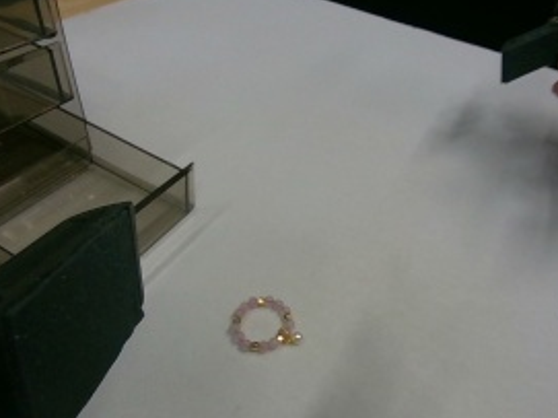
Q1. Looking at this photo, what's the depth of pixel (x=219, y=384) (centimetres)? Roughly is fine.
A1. 17 centimetres

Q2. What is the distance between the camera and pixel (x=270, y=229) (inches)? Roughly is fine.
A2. 9 inches

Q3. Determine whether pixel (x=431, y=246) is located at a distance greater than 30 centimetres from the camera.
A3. no

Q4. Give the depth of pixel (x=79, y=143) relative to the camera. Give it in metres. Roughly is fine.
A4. 0.25 metres

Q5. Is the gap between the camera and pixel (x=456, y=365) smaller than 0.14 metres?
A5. no

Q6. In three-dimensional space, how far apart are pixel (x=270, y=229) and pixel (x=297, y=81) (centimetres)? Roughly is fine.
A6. 16 centimetres

